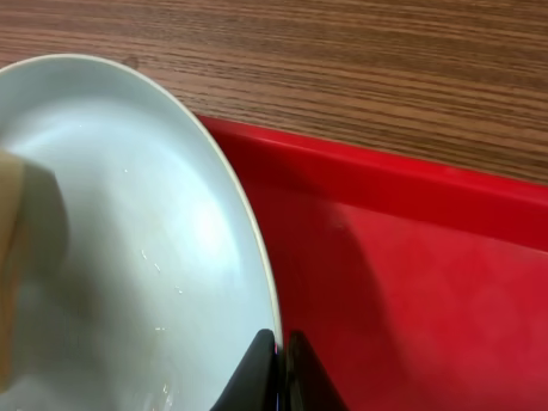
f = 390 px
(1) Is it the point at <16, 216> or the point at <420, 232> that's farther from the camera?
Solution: I'd go with the point at <16, 216>.
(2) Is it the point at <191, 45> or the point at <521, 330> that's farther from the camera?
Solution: I'd go with the point at <191, 45>.
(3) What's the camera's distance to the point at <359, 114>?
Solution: That's 0.134 metres.
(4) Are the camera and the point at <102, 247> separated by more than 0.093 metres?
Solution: yes
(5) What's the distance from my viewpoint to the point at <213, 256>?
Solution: I'd say 0.120 metres.
